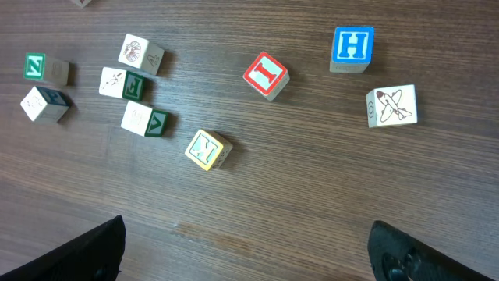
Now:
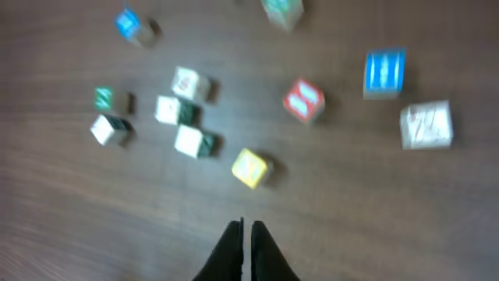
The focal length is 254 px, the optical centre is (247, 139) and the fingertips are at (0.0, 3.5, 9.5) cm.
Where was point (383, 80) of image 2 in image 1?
[351, 51]
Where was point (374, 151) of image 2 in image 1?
[338, 128]
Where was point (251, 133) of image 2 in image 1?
[208, 110]
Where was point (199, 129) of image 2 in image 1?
[150, 104]
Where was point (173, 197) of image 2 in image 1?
[120, 182]
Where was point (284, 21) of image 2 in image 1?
out of view
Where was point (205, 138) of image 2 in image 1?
[156, 115]
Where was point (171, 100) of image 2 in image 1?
[118, 71]
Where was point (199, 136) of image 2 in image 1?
[150, 113]
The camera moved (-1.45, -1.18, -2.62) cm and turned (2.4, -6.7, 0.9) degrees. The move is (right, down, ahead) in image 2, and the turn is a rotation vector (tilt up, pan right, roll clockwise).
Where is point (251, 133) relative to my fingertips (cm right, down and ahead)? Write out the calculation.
Match in image 1: (208, 110)
Lens distortion: small
Corrected for the turn = (208, 110) rotated by (-2.4, 6.7, -0.9) degrees = (238, 121)
Shift in x = 238 - 251 = -13 px
Pixels from centre = 238 - 247 = -9 px
Depth = (focal length × move right - pixels from centre × move ahead) / shift = (254 × (-1.45) - (-9) × (-2.62)) / (-13) = (-368.3 - 23.58) / (-13) = -391.88 / (-13) = 30.1 cm
Right of the camera = (x - centre x) × depth / focal length = (251 - 247) × 30.1 / 254 = 0.5 cm
Down from the camera = (y - centre y) × depth / focal length = (133 - 139) × 30.1 / 254 = -0.7 cm
Offset = (right, down, depth) - fingertips = (0.5, -0.7, 30.1) - (0.0, 3.5, 9.5) = (0.5, -4.2, 20.6) cm
Is that point where the fingertips would close? no
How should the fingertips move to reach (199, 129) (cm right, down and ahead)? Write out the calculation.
Match in image 1: (150, 104)
Lens distortion: small, but the point shifts too little to triangulate reliably
Depth by eye ≈ 32.3 cm
Right of the camera ≈ -6.0 cm
Down from the camera ≈ -1.4 cm
Offset = (right, down, depth) - fingertips = (-6.0, -1.4, 32.3) - (0.0, 3.5, 9.5) = (-6.0, -4.9, 22.8) cm
Is that point where the fingertips would close? no
